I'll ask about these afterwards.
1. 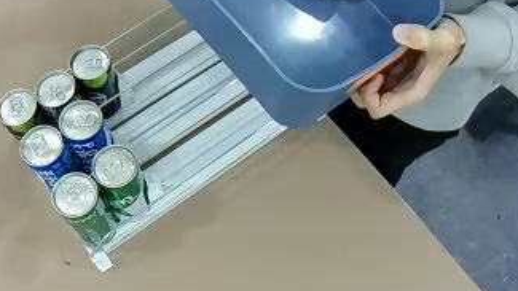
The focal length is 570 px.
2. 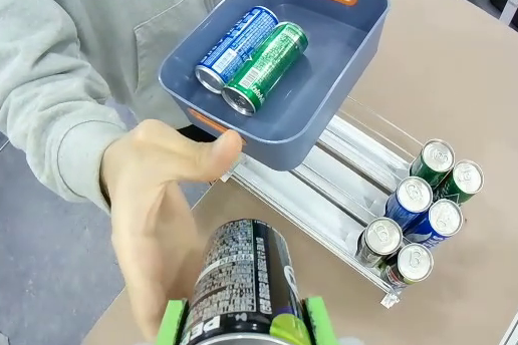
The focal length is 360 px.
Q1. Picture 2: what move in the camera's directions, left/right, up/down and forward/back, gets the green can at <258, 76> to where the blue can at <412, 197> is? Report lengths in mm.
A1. right: 209, down: 149, forward: 24

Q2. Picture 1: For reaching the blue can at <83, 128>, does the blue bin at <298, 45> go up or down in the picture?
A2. down

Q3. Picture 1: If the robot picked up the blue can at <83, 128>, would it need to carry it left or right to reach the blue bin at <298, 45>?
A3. right

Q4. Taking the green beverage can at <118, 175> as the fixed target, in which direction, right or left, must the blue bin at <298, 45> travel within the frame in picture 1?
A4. left

